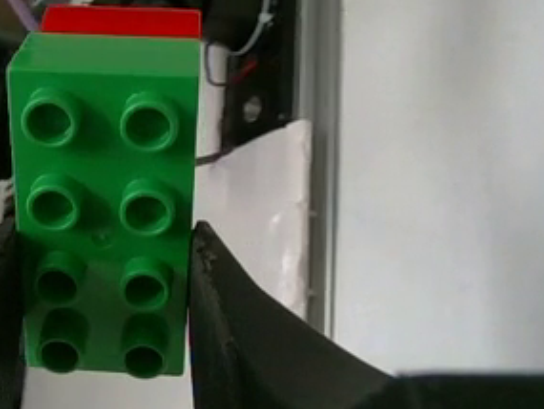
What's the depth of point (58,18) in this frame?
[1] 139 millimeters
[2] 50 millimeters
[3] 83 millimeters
1
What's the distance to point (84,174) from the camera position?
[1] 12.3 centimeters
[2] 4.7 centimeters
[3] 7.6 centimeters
1
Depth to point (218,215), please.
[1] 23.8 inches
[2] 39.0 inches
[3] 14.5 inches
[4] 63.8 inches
1
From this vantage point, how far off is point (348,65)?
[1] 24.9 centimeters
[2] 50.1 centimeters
2
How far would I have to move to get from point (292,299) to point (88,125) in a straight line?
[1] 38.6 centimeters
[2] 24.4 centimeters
1
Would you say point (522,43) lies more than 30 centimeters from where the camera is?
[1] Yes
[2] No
1
